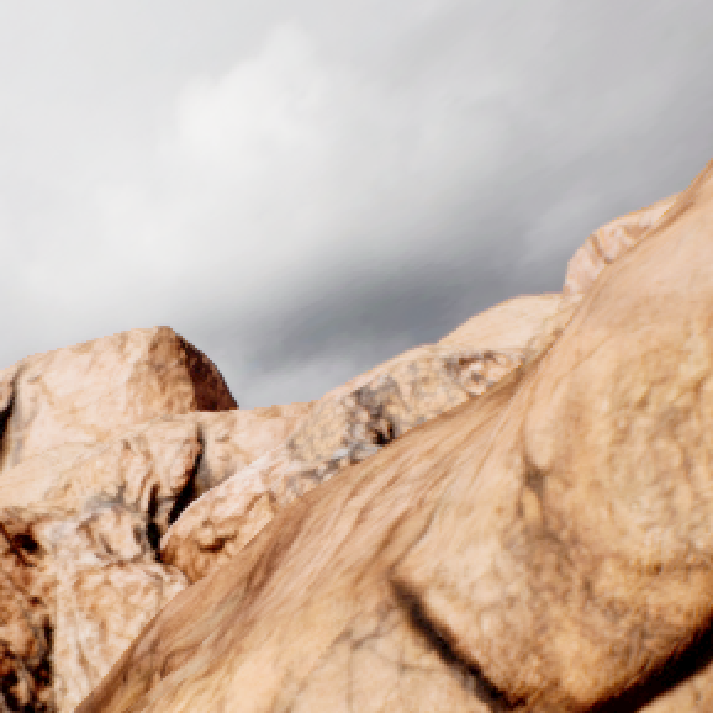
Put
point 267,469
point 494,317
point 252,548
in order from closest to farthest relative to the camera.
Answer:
point 252,548 → point 267,469 → point 494,317

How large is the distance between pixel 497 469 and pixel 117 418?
66.9 metres

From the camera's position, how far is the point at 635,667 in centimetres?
592

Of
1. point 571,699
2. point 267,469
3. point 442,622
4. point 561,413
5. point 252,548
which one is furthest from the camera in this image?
point 267,469

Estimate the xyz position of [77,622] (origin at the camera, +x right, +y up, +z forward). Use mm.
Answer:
(-13252, -12737, 34677)

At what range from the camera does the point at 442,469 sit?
29.0ft

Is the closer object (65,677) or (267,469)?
(65,677)

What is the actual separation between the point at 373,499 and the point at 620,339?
3.30 metres

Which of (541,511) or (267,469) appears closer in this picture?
(541,511)

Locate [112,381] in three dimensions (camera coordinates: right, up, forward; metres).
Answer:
(-23.20, -2.45, 72.69)

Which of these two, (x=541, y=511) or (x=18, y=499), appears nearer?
(x=541, y=511)

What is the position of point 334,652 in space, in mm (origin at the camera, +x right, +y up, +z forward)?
(-194, -2681, 6860)

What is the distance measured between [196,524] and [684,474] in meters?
36.7

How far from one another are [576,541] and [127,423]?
6776 cm

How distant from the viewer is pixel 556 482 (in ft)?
22.0

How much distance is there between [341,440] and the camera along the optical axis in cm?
4133

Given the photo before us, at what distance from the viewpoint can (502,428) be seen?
8.13 metres

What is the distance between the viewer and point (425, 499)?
8355 millimetres

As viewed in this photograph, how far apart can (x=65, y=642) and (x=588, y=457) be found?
33.6 metres

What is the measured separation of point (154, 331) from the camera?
7594 cm

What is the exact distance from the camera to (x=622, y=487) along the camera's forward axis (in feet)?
20.8

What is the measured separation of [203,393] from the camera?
75993mm

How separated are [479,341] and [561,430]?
53497 mm
